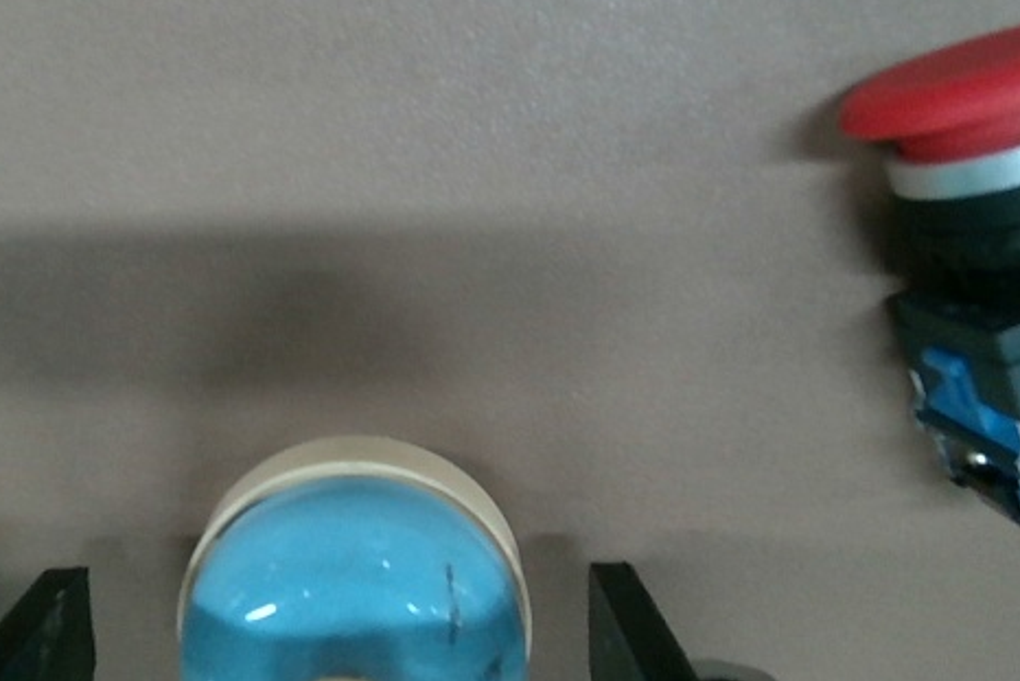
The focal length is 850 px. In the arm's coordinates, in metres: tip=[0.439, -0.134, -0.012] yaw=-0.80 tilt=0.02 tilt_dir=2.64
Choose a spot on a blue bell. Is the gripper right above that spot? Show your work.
Blue bell: at (351, 631)
Where the gripper would land: (338, 581)
Error right in the image ≈ 0.005 m
Error up in the image ≈ 0.009 m, ignoring height (the point only appears below the landing spot because of the viewpoint)
Image right, in the arm's axes = (cos(yaw), sin(yaw)) = (cos(-0.80), sin(-0.80)) = (0.697, -0.717)
Image up, in the arm's axes = (-sin(yaw), cos(yaw)) = (0.717, 0.697)
Move = error right × image right + error up × image up = 0.005 × (0.697, -0.717) + 0.009 × (0.717, 0.697) = (0.010, 0.003) m
Target = tip + move = (0.439, -0.134) + (0.010, 0.003) = (0.449, -0.131) m
Distance to move = √(0.010² + 0.003²) = 0.010 m
Lined up (within 0.02 m)? 0.010 < 0.02, so yes
